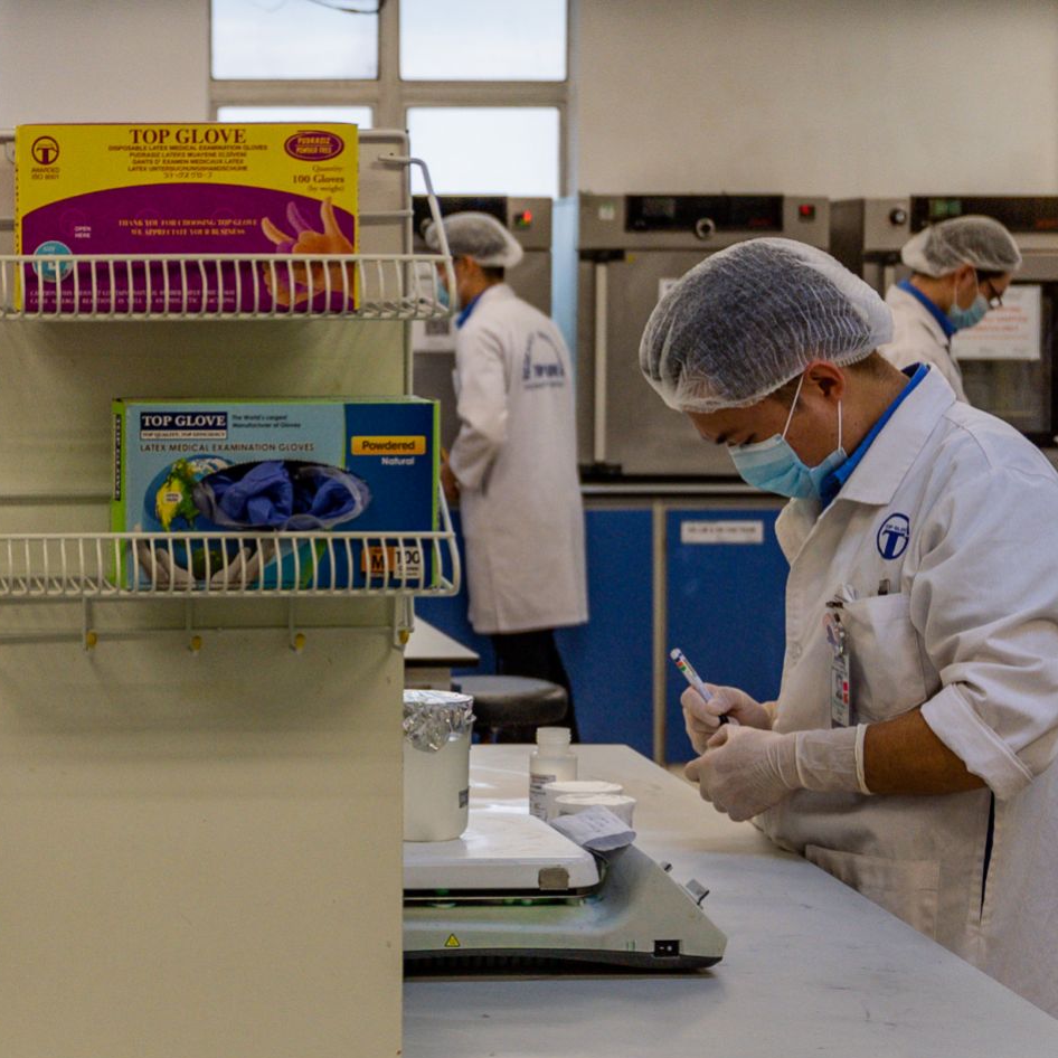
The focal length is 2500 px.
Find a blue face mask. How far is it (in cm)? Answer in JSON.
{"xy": [786, 463], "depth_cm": 262.2}
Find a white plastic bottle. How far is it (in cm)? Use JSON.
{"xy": [549, 765], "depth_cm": 258.3}
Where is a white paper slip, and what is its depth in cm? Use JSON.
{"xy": [595, 829], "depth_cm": 226.9}
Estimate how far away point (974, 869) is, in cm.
252.4
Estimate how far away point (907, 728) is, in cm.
243.4
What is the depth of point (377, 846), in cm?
183.0
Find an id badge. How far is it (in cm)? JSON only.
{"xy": [839, 672], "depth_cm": 256.0}
